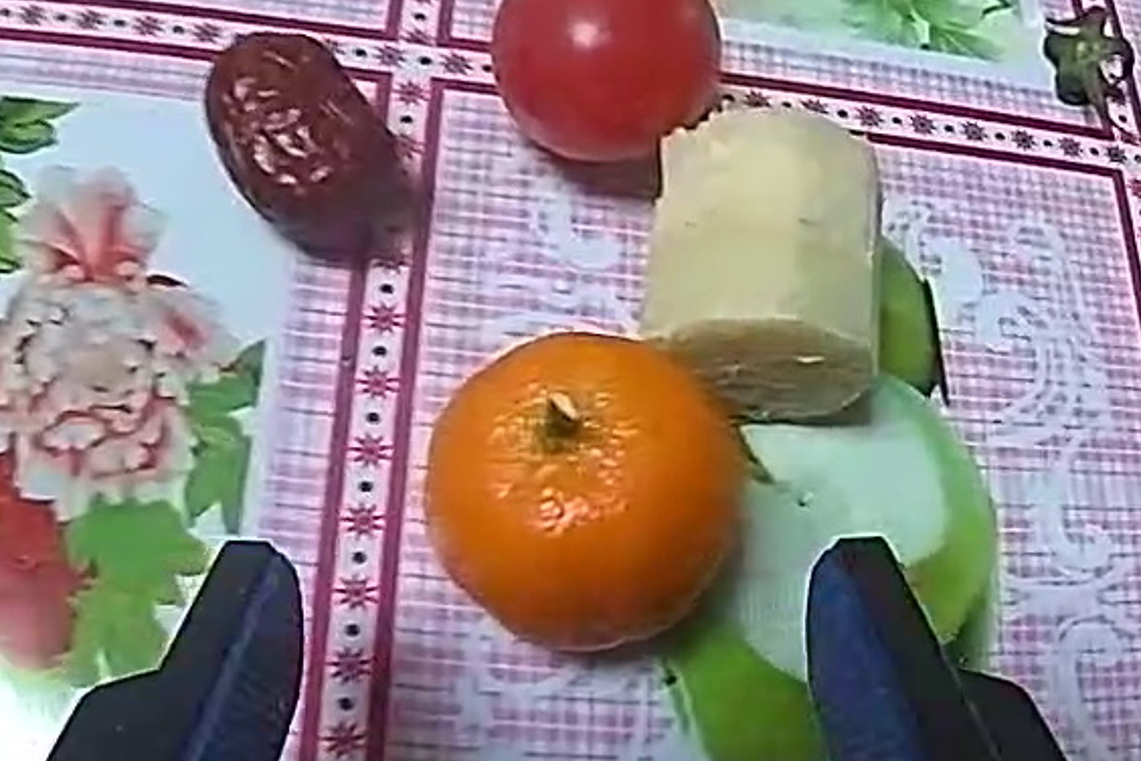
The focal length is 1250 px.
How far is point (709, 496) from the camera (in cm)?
13.2
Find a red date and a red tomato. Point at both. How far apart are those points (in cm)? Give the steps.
Red date: pixel (304, 148), depth ≈ 15.8 cm
Red tomato: pixel (607, 47), depth ≈ 16.3 cm
Gap in the image plane ≈ 4.1 cm
Depth gap = 16.3 - 15.8 = 0.5 cm
Distance = sqrt(gap in the image plane^2 + depth gap^2) = sqrt(4.1^2 + 0.5^2) = 4.1 cm
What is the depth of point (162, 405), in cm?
15.5
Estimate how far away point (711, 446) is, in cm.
13.4
